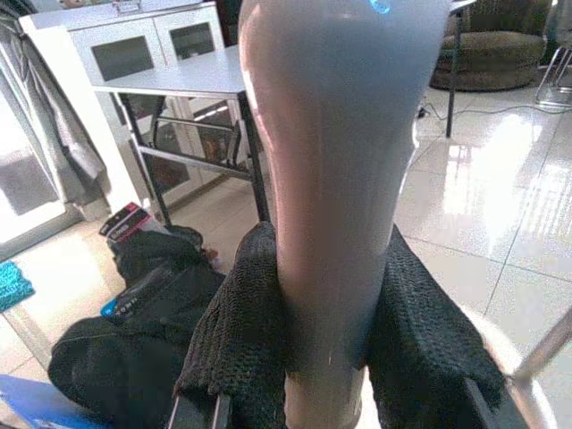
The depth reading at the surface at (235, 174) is 94.7 centimeters.
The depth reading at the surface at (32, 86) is 139.7 centimeters.
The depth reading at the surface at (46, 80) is 139.2 centimeters.
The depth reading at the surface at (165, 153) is 111.7 centimeters.
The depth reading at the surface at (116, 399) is 60.3 centimeters.
